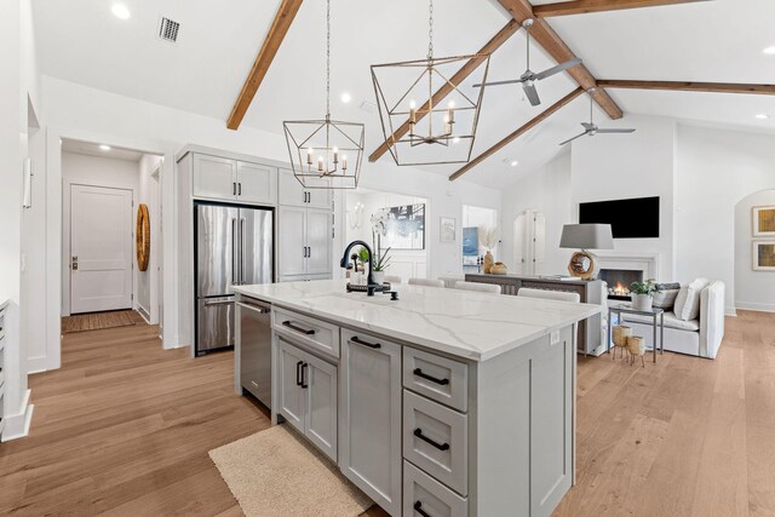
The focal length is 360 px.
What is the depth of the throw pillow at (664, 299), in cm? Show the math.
Edges: (653, 293), (678, 293)
True size ~ 31.9 cm
Size in the image = 678 - 653 = 25 px
Depth = focal length * true size / size in the image = 360 * 31.9 / 25 = 459.4 cm
